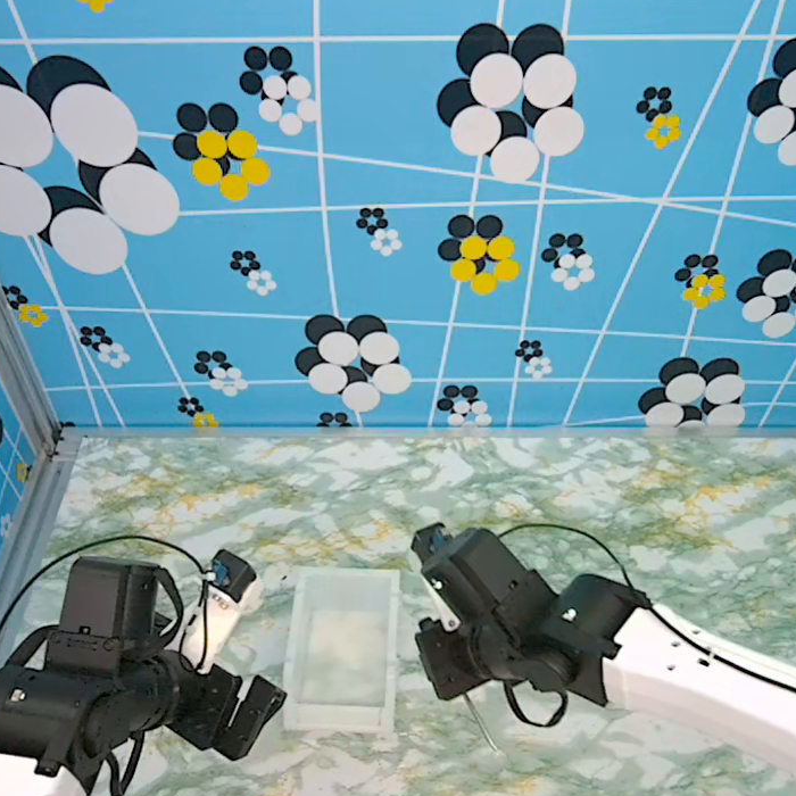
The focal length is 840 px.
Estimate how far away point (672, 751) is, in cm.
92.4
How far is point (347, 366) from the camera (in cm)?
118.8
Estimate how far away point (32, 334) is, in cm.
113.4
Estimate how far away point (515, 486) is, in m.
1.17
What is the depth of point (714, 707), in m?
0.52
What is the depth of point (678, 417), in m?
1.25
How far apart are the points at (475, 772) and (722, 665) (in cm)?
44.3
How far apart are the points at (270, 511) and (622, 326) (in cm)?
53.8
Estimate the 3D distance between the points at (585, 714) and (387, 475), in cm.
42.5
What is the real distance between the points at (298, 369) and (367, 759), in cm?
55.6
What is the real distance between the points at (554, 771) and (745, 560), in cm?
39.6
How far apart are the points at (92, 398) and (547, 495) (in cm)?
67.4
